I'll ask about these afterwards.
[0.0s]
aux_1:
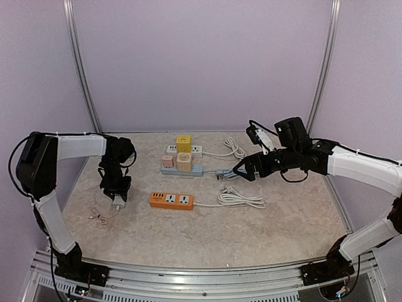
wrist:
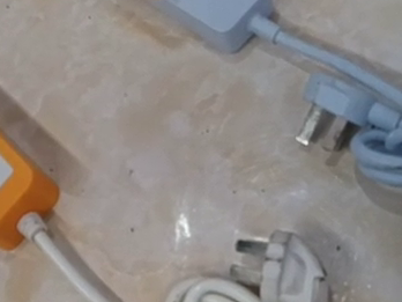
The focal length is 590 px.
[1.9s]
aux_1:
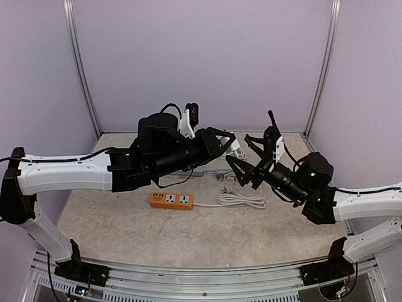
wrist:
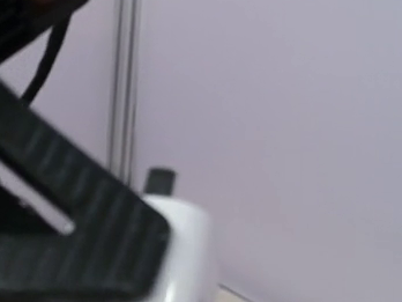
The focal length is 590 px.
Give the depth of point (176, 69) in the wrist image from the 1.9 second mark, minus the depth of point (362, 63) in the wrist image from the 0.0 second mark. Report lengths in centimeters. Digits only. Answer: 55.6
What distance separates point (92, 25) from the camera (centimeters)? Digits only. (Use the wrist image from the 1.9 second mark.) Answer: 89.4
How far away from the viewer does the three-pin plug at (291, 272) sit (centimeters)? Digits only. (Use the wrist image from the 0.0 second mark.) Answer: 25.8
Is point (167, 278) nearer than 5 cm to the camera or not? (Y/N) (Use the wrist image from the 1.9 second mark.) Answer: N.
